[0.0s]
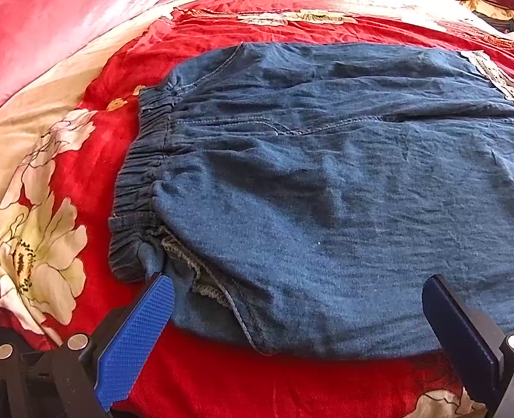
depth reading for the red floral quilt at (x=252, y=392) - 15.0 cm
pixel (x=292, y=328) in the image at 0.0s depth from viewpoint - 14.5 cm
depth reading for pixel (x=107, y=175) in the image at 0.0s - 22.5 cm
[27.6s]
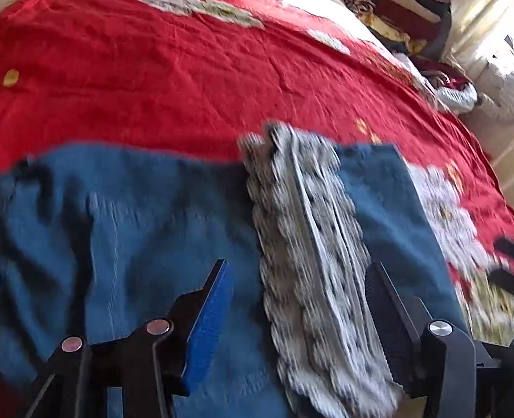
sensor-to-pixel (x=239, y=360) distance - 14.2 cm
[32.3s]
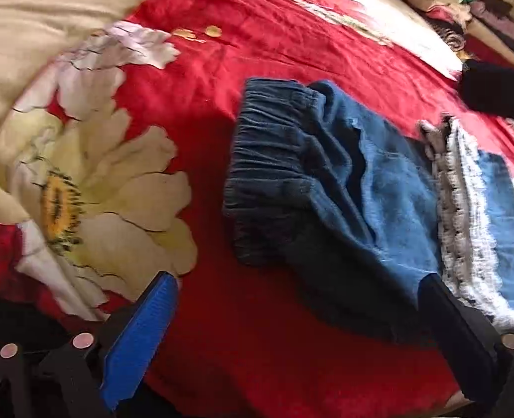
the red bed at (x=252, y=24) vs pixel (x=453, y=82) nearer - the red bed at (x=252, y=24)
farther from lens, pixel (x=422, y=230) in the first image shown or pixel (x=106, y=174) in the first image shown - pixel (x=106, y=174) in the first image shown
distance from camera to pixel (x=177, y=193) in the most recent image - 15.4 cm
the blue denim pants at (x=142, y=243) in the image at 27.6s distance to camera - 14.2 cm
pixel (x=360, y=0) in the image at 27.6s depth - 131.6 cm
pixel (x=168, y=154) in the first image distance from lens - 21.6 cm
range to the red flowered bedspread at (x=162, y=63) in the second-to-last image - 26.0 cm
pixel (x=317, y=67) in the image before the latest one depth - 40.7 cm
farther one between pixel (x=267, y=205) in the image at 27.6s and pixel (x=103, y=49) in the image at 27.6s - pixel (x=103, y=49) in the image at 27.6s
